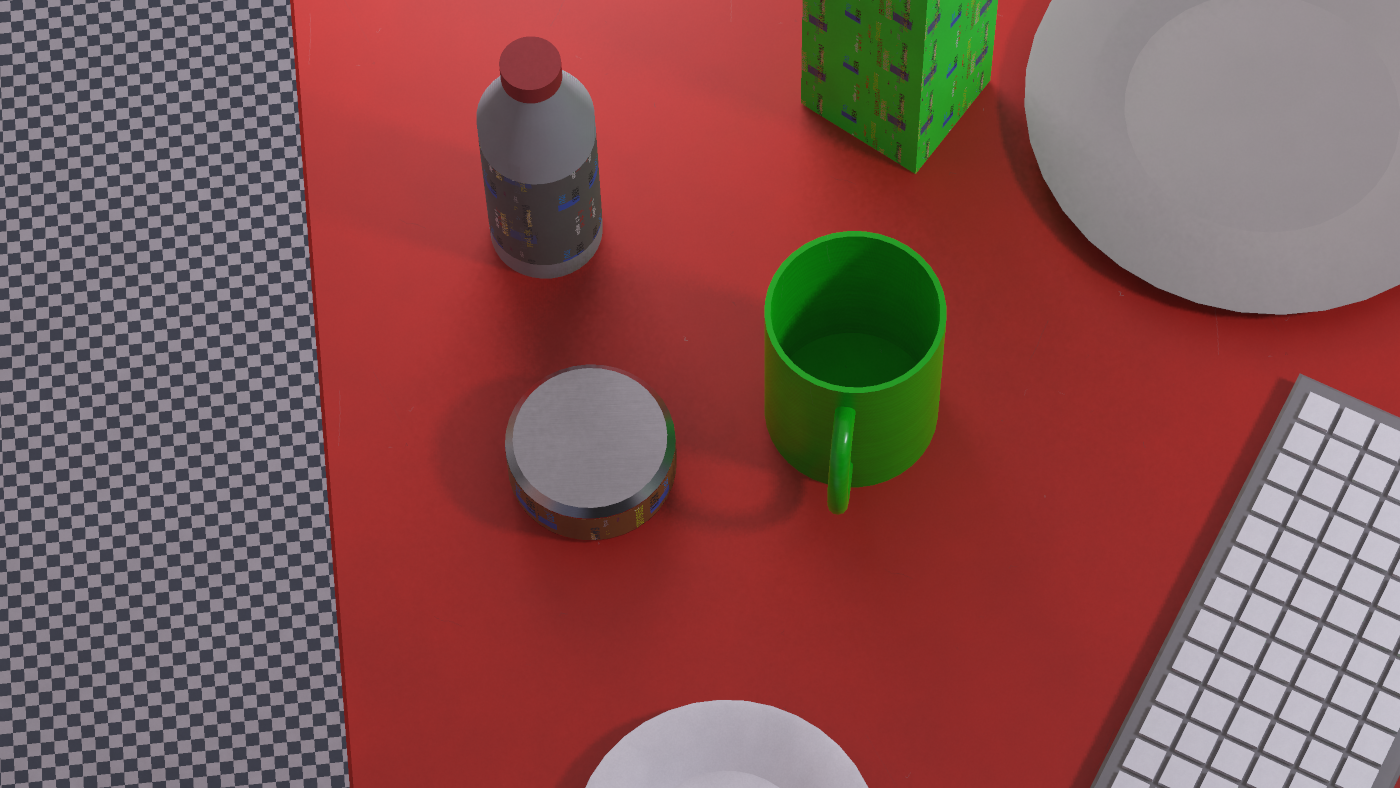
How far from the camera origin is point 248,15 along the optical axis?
10.561ft

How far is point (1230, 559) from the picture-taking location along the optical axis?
2.046m

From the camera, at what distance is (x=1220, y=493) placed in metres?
2.080

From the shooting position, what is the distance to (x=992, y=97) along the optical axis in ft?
7.160

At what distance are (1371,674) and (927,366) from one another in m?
0.265

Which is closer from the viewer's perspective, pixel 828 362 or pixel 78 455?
pixel 828 362

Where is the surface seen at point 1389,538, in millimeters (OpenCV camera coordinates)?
(342, 72, 2053)

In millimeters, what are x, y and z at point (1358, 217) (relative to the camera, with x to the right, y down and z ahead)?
(340, -91, 2141)

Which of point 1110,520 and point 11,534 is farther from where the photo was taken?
point 11,534

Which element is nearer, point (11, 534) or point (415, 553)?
point (415, 553)

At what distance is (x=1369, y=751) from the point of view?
6.565ft

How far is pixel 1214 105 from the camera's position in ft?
7.132

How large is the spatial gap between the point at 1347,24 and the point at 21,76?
4.352 ft

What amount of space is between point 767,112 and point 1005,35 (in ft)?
0.442

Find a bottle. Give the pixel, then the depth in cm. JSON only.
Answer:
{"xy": [540, 163], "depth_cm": 203.2}

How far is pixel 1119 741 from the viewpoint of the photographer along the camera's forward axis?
2008 millimetres

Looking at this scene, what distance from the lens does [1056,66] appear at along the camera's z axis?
85.64 inches

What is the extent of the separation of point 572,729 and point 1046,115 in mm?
415
